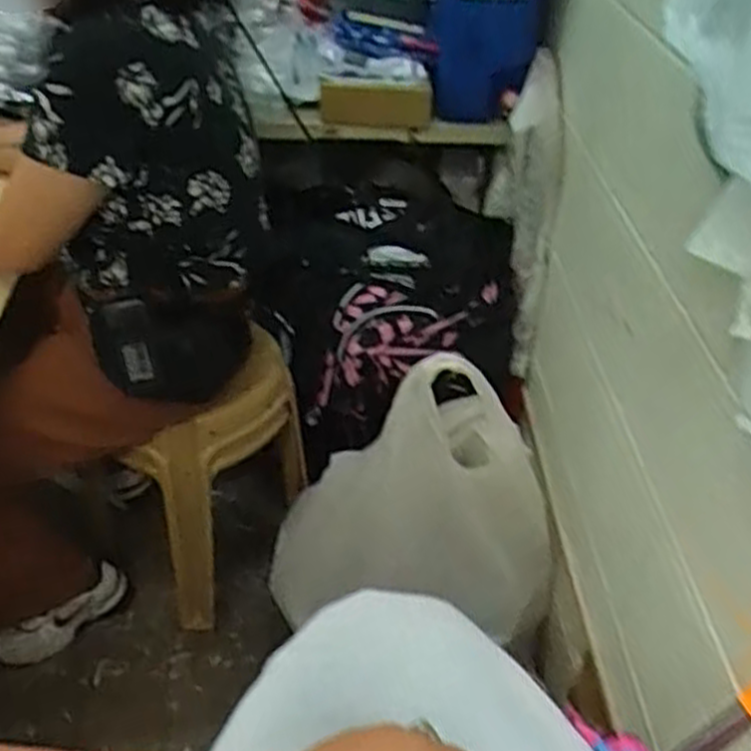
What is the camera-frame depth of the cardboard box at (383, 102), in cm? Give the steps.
Edges: (319, 101), (432, 106)
Actual size parallel to the image plane ≈ 20.8 cm
Apparent size = sqrt((432 - 319)^2 + (106 - 101)^2) = 113 px
Focal length ≈ 790 px
Distance from the camera = focal length * actual size / apparent size = 790 * 20.8 / 113 = 145.4 cm
